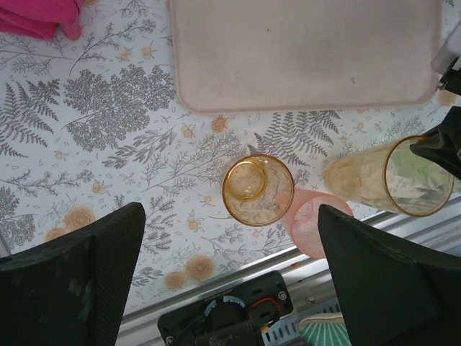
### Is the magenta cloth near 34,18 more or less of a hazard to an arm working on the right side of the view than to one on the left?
Less

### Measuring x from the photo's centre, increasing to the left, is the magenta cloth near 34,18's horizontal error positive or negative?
Positive

